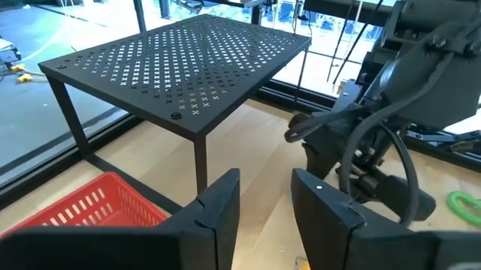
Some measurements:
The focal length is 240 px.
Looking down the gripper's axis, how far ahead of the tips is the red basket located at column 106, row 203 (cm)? 14.8
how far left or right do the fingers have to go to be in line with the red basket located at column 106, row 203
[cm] 17.4 left
